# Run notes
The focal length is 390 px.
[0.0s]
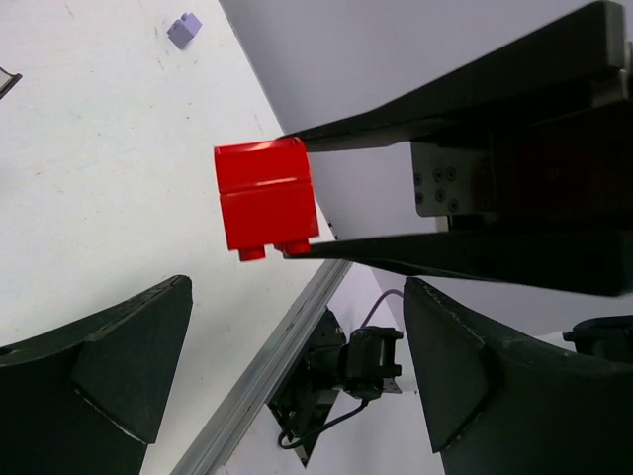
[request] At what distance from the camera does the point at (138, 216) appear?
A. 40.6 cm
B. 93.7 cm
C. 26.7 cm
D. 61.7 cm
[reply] A
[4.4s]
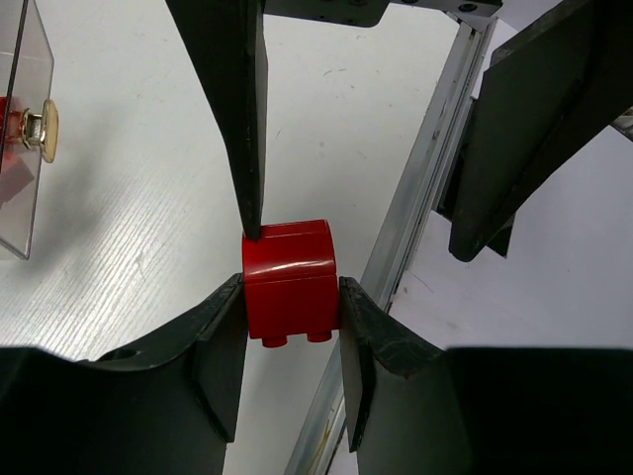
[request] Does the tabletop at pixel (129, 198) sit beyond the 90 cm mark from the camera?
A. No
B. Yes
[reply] A
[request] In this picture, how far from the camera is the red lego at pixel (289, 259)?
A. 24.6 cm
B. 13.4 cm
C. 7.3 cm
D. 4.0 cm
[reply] B
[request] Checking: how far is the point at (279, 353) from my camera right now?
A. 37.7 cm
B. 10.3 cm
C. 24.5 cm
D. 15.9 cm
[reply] A
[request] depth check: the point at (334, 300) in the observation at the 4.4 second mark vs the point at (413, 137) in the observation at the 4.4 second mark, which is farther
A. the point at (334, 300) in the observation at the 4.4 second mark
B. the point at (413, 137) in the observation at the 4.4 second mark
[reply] B
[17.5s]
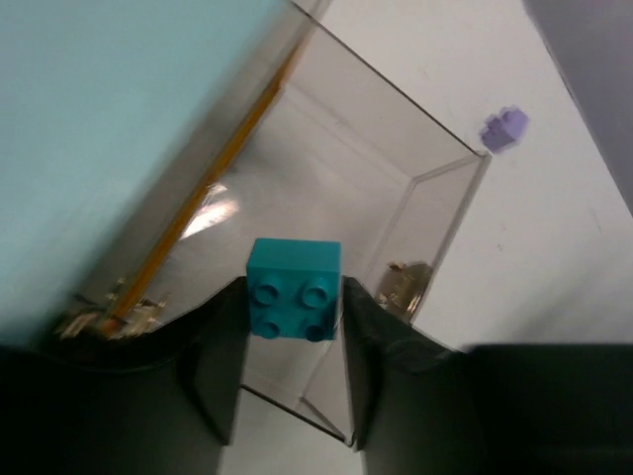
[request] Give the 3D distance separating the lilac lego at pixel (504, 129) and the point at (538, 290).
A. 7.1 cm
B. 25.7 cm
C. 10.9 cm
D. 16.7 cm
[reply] D
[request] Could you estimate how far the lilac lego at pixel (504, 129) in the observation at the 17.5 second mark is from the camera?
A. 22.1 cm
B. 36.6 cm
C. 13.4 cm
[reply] B
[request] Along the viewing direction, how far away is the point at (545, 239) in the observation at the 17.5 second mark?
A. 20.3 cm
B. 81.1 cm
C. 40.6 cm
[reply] C
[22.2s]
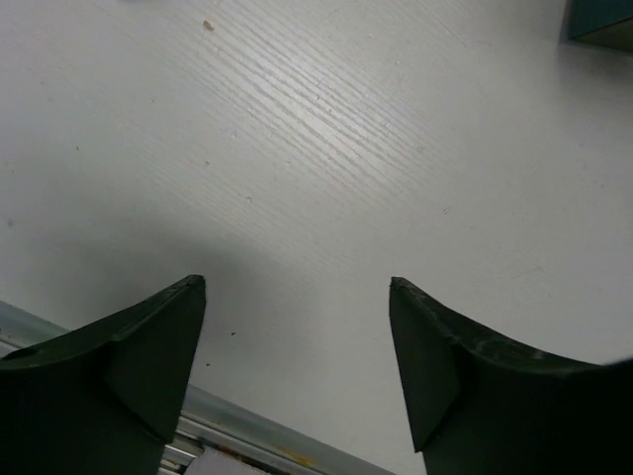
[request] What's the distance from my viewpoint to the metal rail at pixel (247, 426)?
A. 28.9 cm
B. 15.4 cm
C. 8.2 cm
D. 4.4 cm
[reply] A
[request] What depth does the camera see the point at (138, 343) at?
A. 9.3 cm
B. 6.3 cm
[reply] A
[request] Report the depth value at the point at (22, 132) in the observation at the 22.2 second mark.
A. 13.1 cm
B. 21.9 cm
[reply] B
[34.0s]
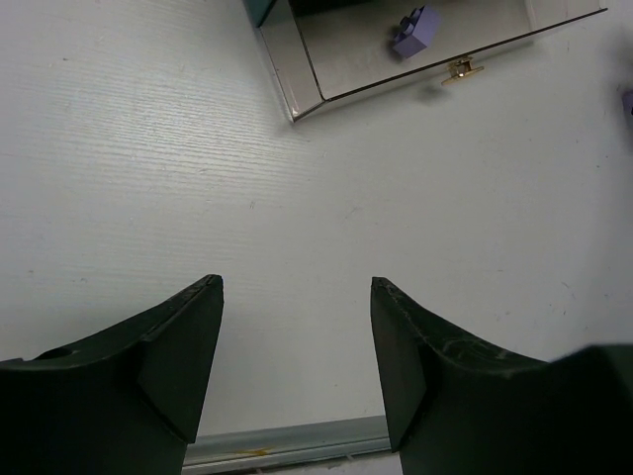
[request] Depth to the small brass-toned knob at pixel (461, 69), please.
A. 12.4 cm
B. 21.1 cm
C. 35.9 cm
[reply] C
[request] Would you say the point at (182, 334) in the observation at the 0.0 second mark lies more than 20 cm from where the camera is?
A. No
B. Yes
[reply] A
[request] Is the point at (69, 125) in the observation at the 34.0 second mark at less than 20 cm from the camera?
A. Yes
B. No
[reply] B
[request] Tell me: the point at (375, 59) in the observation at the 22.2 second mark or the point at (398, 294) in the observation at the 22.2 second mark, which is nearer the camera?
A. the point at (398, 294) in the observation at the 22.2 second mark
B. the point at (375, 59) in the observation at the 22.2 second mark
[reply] A
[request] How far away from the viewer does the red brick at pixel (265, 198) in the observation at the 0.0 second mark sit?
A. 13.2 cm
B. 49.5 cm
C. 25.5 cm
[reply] A
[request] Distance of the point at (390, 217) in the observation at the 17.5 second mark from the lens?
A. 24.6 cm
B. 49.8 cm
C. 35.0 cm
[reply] C
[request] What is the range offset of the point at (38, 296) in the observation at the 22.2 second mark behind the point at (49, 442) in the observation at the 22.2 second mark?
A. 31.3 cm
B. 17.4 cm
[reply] B
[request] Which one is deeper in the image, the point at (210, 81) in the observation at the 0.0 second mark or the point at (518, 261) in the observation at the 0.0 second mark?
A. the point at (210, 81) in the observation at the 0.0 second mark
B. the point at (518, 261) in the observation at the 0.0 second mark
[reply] A
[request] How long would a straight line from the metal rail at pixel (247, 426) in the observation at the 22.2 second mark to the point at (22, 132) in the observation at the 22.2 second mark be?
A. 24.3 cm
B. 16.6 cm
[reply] A
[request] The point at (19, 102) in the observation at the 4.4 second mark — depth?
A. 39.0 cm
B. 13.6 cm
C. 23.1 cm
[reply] C
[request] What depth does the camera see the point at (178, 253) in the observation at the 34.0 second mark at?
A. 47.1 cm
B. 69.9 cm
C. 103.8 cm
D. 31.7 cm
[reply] D
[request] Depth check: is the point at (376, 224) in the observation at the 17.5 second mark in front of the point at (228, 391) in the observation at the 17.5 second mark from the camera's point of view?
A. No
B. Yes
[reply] A
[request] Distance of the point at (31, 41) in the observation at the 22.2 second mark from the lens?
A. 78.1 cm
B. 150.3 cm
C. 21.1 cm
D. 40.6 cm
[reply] C
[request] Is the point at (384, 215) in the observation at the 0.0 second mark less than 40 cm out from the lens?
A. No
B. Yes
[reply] A
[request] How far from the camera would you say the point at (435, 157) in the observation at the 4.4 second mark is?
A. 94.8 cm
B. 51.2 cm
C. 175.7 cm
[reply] B
